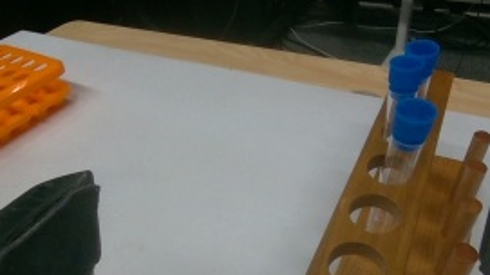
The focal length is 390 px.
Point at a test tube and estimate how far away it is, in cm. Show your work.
Position in the image: (413, 118)
Opposite edges: (390, 137), (421, 146)
Apparent size = √((421 - 390)² + (146 - 137)²) = 32 px
Real size ≈ 1.3 cm
Depth = focal length · real size / apparent size = 390 · 1.3 / 32 = 15.8 cm
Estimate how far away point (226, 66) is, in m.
0.512
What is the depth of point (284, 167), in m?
0.326
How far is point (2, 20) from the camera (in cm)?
111.8
